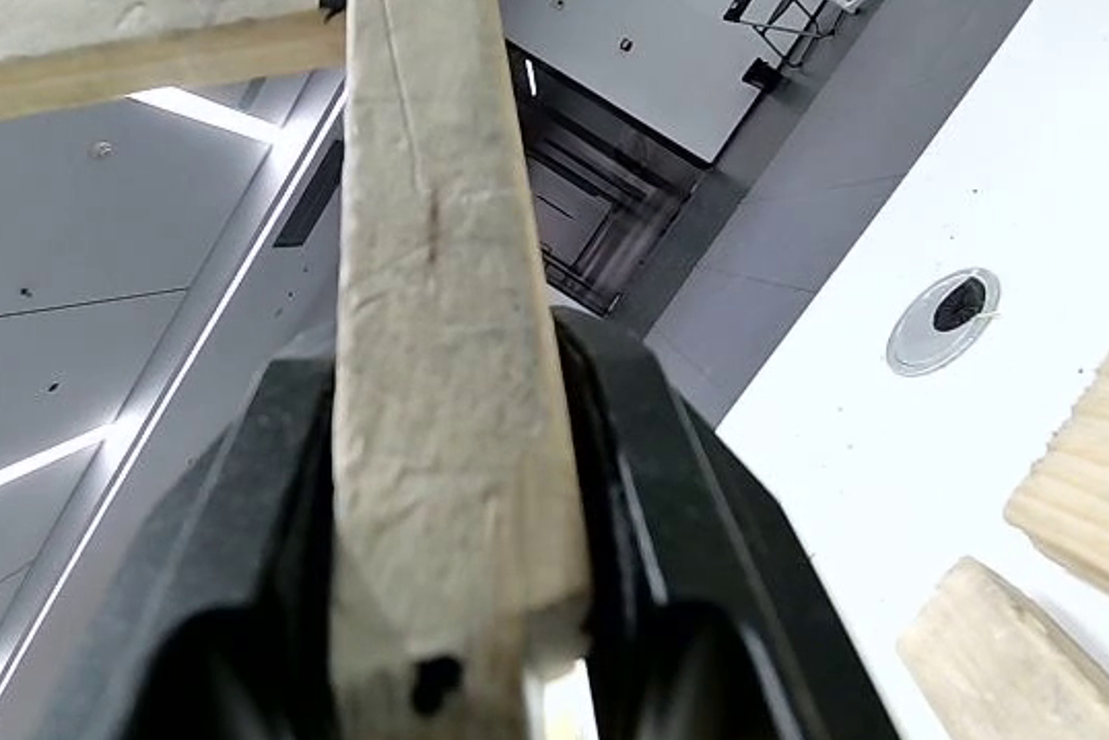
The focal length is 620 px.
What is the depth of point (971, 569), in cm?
21.1
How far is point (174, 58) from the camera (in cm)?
12.5
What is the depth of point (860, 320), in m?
0.418
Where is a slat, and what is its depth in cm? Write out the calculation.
Pixel: (460, 557)
Edge pixels: (340, 287), (542, 289)
Size in pixels = √((542 − 340)² + (289 − 287)²) = 202 px
Actual size ≈ 2.1 cm
Distance = focal length × actual size ÷ size in pixels = 620 × 2.1 ÷ 202 = 6.4 cm
